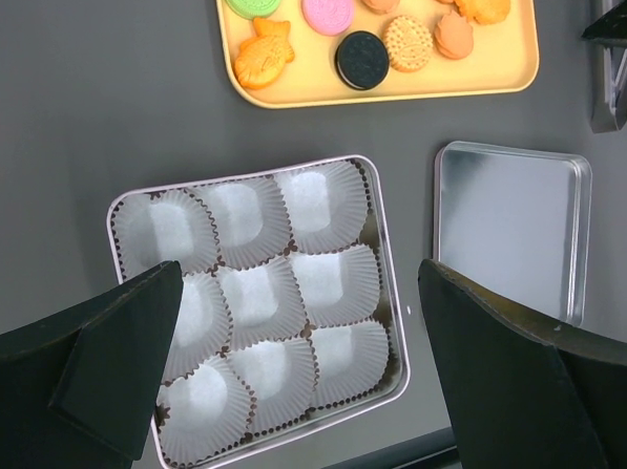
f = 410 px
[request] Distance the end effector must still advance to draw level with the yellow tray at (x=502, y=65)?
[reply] Approximately 28.5 centimeters
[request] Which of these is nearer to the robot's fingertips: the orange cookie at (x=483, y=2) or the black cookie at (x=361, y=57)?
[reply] The black cookie
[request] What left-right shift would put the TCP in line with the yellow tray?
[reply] Right 19.5 centimeters
